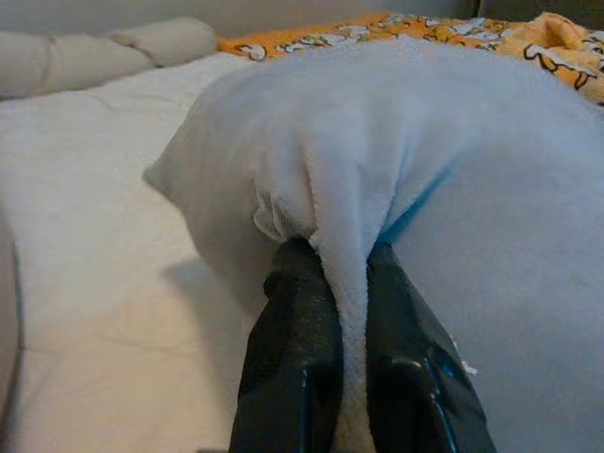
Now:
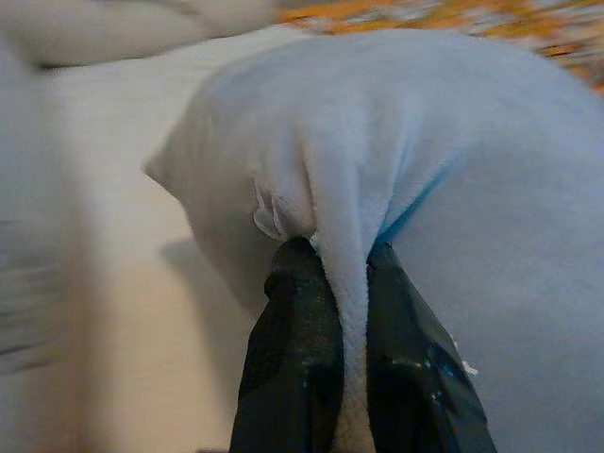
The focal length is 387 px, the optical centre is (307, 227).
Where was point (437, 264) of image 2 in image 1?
moved
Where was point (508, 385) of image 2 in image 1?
moved
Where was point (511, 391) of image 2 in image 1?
moved
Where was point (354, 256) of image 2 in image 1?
moved
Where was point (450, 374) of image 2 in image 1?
on the gripper
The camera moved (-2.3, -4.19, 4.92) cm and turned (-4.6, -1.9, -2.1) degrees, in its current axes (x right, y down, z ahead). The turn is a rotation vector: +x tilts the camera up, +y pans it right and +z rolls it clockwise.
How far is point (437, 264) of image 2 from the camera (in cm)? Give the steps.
In image 1: it moved, so can't triangulate
Depth by eye ≈ 10.0 cm
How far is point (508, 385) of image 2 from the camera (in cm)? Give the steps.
In image 1: it moved, so can't triangulate
Depth by eye ≈ 8.5 cm
